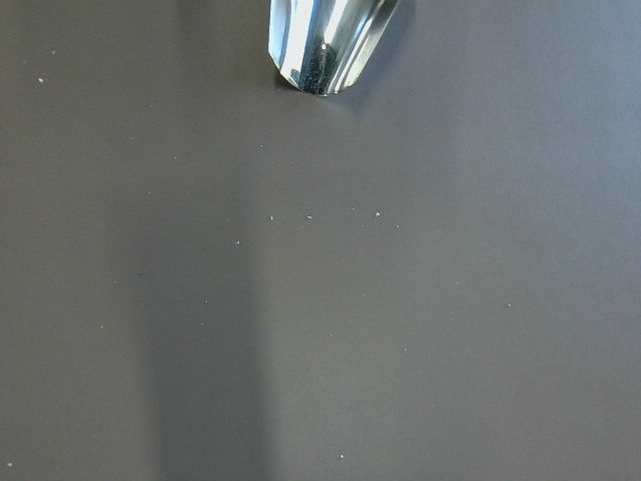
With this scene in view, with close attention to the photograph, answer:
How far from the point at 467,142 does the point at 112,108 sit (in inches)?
10.71

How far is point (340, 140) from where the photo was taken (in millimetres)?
354

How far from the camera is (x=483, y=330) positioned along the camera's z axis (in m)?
0.35

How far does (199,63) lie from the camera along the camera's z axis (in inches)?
13.91

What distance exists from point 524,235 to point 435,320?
3.68 inches

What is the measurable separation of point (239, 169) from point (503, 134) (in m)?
0.20

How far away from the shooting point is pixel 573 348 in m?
0.35

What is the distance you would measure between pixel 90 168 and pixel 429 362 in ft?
0.98

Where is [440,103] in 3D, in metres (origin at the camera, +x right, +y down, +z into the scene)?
(0.090, -0.103, 0.352)

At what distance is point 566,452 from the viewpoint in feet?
1.17

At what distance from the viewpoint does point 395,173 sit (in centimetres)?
35.4

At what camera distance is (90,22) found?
35.3cm

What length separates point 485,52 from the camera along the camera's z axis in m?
0.35

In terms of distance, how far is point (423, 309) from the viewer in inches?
14.00

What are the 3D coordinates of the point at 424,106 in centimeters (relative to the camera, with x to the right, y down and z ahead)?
(7.8, -10.1, 35.2)

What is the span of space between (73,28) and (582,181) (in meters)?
0.41

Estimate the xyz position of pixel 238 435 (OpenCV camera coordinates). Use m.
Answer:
(-0.064, 0.152, 0.359)

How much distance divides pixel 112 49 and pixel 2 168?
0.412 feet
